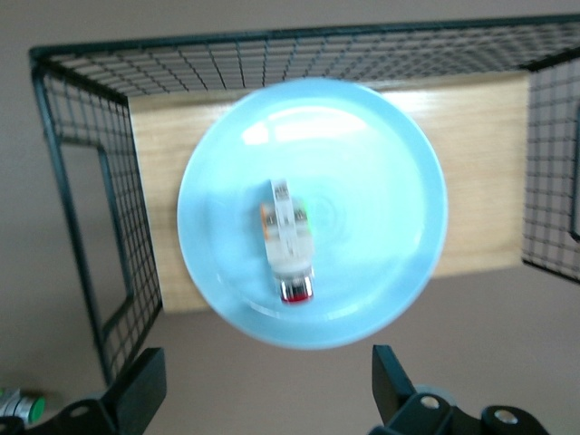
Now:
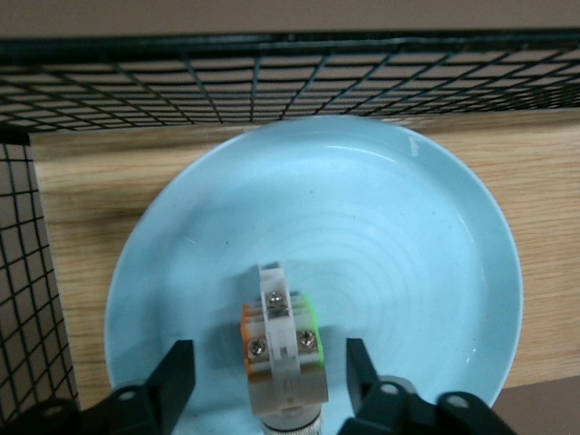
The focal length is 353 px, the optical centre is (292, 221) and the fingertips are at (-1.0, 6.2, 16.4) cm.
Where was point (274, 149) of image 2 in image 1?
[277, 102]
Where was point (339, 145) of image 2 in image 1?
[320, 99]
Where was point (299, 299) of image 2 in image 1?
[297, 199]
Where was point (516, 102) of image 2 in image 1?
[452, 68]
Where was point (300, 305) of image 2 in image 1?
[297, 200]
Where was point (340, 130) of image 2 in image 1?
[319, 89]
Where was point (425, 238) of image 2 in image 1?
[381, 161]
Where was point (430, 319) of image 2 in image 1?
[388, 216]
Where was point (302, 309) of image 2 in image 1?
[298, 201]
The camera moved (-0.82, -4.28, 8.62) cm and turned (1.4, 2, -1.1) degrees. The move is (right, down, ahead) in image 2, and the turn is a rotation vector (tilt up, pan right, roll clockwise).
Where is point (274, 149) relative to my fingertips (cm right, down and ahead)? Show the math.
Match in image 1: (277, 102)
Lens distortion: small
With the camera's turn undone = (277, 102) rotated by (-1.4, -2, 1.1) degrees = (267, 111)
Shift in y = 111 − 149 = -38 px
Pixels from centre = 111 − 221 = -110 px
Depth = (focal length × move down − pixels from centre × move ahead) ÷ shift = (353 × (-4.28) − (-110) × 8.62) ÷ (-38) = (-1510.84 − (-948.2)) ÷ (-38) = -562.64 ÷ (-38) = 14.8 cm
Right of the camera = (x − centre x) × depth ÷ focal length = (274 − 292) × 14.8 ÷ 353 = -0.8 cm
Down from the camera = (y − centre y) × depth ÷ focal length = (149 − 221) × 14.8 ÷ 353 = -3.0 cm
Offset = (right, down, depth) − fingertips = (-0.8, -3.0, 14.8) − (-1.0, 6.2, 16.4) = (0.2, -9.2, -1.6) cm
Is that point where the fingertips would close? no
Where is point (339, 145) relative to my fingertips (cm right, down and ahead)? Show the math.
Match in image 1: (320, 99)
Lens distortion: small
With the camera's turn undone = (320, 99) rotated by (-1.4, -2, 1.1) degrees = (310, 109)
Shift in y = 109 − 145 = -36 px
Pixels from centre = 109 − 221 = -112 px
Depth = (focal length × move down − pixels from centre × move ahead) ÷ shift = (353 × (-4.28) − (-112) × 8.62) ÷ (-36) = (-1510.84 − (-965.44)) ÷ (-36) = -545.4 ÷ (-36) = 15.1 cm
Right of the camera = (x − centre x) × depth ÷ focal length = (339 − 292) × 15.1 ÷ 353 = 2.0 cm
Down from the camera = (y − centre y) × depth ÷ focal length = (145 − 221) × 15.1 ÷ 353 = -3.3 cm
Offset = (right, down, depth) − fingertips = (2.0, -3.3, 15.1) − (-1.0, 6.2, 16.4) = (3.0, -9.5, -1.3) cm
Is that point where the fingertips would close? no
